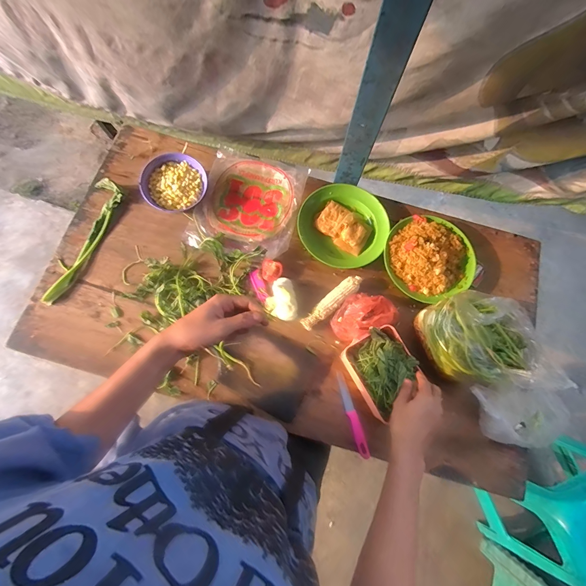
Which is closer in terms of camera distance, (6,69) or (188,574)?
(188,574)

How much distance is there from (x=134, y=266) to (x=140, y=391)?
0.42 meters

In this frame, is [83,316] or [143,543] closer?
[143,543]

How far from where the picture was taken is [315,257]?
0.76 metres

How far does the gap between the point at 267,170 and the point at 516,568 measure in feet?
5.69

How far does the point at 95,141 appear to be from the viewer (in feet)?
5.92

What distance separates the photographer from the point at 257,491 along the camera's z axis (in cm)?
32.7

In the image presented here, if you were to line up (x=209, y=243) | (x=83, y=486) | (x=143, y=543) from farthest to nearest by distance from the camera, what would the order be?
1. (x=209, y=243)
2. (x=83, y=486)
3. (x=143, y=543)

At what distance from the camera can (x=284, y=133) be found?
93.1 centimetres

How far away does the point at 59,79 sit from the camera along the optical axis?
89.3cm

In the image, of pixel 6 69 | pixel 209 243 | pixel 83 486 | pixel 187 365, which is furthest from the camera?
pixel 6 69

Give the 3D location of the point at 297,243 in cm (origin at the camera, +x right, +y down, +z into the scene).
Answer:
(1.1, -11.9, 76.0)

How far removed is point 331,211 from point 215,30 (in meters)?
0.44

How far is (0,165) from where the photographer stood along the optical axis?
1703mm

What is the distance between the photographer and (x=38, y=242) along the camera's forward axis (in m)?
1.59

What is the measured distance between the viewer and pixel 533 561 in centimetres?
117.8

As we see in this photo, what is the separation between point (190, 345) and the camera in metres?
0.40

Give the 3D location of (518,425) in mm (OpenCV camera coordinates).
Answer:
(446, 263, 621)

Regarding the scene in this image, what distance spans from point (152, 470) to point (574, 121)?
1.05m

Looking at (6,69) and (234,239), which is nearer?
(234,239)

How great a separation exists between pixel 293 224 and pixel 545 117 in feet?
1.98

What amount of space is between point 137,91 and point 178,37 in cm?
22.9

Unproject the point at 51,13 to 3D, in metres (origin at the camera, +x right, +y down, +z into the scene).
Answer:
(-0.497, -0.575, 0.647)
